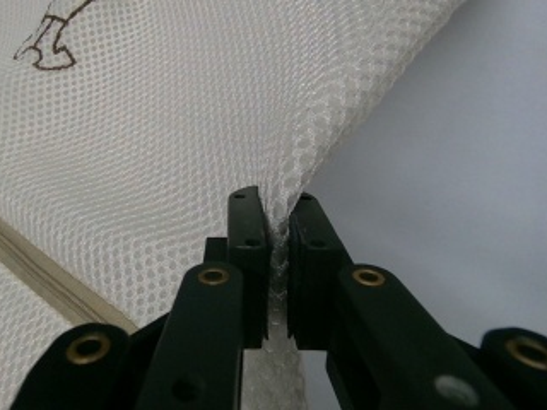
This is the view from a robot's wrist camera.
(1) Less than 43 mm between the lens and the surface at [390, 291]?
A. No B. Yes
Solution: A
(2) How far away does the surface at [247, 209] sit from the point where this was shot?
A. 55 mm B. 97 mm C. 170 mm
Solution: B
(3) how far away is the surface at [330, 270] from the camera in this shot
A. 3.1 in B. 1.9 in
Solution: A
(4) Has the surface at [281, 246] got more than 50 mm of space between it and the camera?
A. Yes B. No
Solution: A
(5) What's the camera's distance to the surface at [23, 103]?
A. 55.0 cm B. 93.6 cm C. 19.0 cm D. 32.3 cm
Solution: C
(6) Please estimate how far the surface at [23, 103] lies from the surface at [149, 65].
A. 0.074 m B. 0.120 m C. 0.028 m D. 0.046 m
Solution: A
